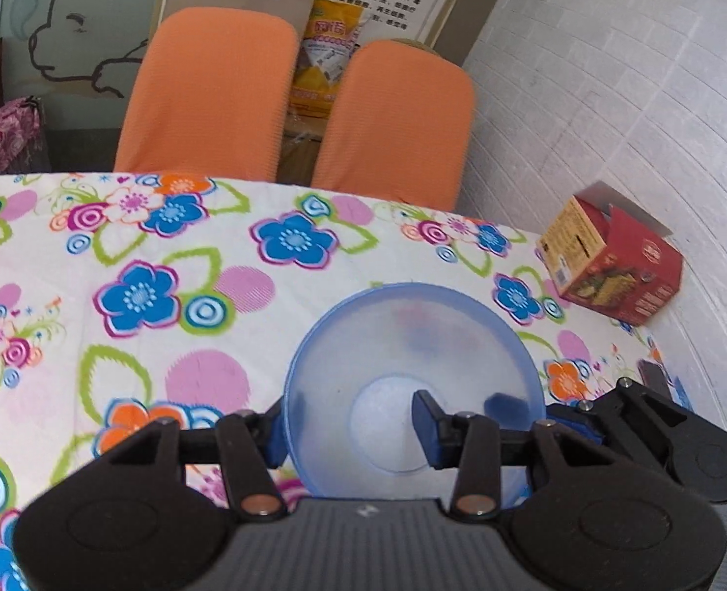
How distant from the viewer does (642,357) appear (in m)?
0.464

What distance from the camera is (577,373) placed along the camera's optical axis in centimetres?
38.6

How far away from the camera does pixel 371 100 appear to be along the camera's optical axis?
75.6 cm

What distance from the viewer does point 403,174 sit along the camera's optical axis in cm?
87.1

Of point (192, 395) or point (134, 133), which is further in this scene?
point (134, 133)

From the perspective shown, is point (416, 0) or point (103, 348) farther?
point (416, 0)

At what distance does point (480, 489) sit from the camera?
0.062 m

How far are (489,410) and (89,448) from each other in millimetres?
248

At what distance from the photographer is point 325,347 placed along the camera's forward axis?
13.6cm

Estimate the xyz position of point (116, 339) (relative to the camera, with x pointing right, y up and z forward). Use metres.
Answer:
(-0.192, -0.032, 0.237)

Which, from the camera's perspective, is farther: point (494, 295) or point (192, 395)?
point (494, 295)

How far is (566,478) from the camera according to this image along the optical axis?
0.199 ft

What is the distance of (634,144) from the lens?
542 mm

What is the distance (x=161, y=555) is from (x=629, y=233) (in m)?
0.556

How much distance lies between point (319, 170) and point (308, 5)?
0.516m

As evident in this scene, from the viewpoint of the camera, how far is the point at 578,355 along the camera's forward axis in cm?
40.9

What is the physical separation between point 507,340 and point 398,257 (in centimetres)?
27.4

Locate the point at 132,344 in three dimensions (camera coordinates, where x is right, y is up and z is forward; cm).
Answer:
(-17.7, -3.6, 23.9)

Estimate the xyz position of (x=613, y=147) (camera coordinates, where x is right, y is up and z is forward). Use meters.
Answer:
(0.523, 0.319, 0.594)

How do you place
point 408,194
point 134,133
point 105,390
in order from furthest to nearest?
point 408,194, point 134,133, point 105,390

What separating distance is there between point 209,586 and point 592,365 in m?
0.494

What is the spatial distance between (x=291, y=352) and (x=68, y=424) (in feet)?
0.616

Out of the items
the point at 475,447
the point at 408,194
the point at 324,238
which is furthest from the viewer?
the point at 408,194
